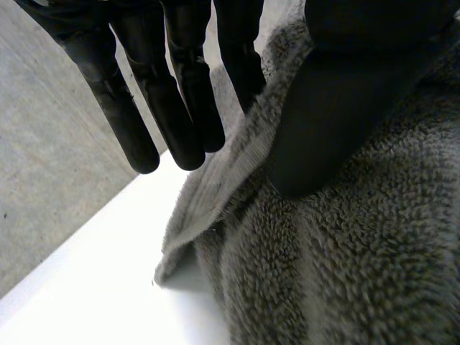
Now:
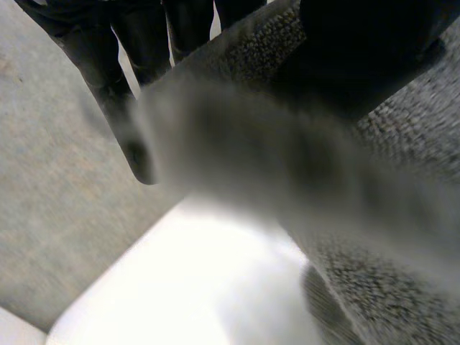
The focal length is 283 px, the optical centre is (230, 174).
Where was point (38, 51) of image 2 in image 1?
out of view
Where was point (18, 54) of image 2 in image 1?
out of view
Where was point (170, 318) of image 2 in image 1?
out of view
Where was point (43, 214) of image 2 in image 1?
out of view
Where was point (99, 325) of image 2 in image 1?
out of view
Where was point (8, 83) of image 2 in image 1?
out of view
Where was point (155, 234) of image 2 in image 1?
[17, 293]
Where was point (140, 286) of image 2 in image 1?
out of view
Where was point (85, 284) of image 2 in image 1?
out of view
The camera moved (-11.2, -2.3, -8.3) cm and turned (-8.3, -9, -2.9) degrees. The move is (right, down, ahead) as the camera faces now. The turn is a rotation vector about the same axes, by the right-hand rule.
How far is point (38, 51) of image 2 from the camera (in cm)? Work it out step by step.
In image 1: out of view, so can't triangulate
Estimated depth ≈ 50.5 cm
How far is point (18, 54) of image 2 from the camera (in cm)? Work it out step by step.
In image 1: out of view, so can't triangulate
Estimated depth ≈ 49.4 cm
